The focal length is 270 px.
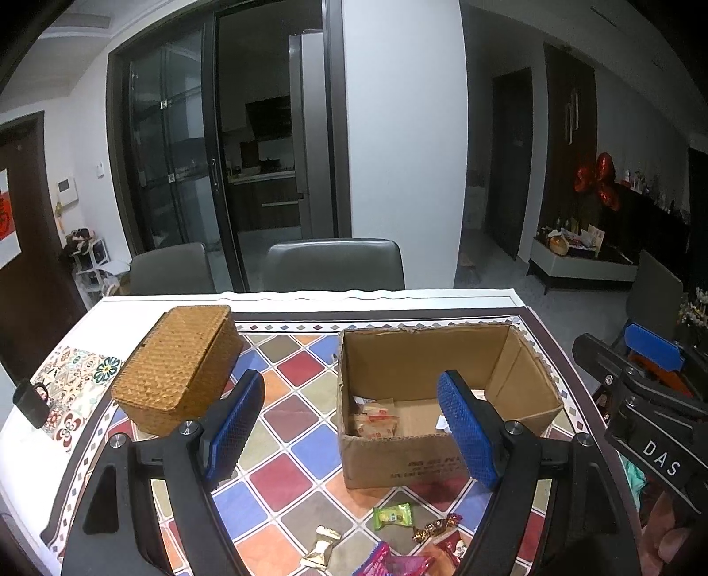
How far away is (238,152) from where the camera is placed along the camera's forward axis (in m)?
3.092

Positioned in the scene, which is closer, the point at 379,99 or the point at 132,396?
the point at 132,396

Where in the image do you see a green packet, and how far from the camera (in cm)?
(392, 516), 23.9 cm

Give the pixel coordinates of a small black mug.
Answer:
(30, 399)

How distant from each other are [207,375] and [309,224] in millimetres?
1379

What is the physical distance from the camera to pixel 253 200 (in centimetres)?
313.8

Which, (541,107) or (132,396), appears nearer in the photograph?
(132,396)

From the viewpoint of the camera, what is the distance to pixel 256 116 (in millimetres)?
2728

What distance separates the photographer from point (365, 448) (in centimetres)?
20.4

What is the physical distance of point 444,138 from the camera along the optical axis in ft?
3.564

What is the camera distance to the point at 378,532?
9.17 inches

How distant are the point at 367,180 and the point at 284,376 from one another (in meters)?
1.065

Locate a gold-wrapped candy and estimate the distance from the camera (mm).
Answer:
[436, 527], 217 mm

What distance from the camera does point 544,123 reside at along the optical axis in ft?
5.008

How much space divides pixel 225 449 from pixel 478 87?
3.866 metres

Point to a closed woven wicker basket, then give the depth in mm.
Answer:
[177,368], 345 mm

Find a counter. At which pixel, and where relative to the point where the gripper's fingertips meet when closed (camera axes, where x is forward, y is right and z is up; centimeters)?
(310, 426), offset (24.1, -5.9, -15.0)

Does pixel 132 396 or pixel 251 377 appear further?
pixel 132 396

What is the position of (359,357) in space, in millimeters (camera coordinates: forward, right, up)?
(340, 11, -71)

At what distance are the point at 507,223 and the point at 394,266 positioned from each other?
2.671m

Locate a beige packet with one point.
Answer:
(322, 547)

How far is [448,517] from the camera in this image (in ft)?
0.754

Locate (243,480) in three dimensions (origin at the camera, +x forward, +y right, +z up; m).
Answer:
(0.289, -0.145, -0.242)
